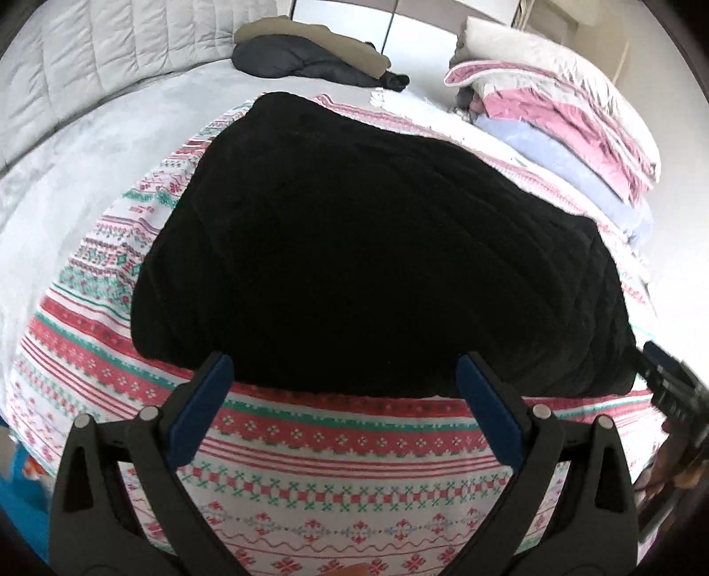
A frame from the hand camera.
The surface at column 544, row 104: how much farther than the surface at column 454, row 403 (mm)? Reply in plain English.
Roughly 300mm.
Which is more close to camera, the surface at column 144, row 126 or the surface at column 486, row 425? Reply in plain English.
The surface at column 486, row 425 is nearer the lens.
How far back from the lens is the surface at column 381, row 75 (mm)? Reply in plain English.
Around 688mm.
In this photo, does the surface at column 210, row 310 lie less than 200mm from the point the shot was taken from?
Yes.
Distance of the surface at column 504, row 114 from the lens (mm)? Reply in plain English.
Looks like 538mm.
